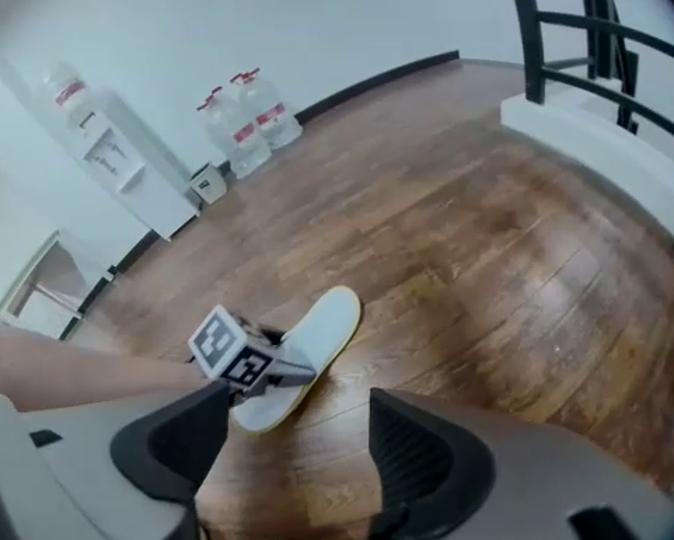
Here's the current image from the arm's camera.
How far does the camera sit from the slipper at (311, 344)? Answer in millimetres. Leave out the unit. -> 398
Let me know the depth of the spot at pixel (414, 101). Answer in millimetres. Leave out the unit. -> 1051
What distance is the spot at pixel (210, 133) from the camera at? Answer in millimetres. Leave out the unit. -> 1092
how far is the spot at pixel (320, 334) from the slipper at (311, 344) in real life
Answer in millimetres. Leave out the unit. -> 26
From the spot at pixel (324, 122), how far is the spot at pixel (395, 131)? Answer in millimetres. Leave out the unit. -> 720
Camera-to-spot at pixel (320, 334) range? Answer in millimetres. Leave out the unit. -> 406
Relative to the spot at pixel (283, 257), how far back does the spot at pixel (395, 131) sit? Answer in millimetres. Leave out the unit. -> 253
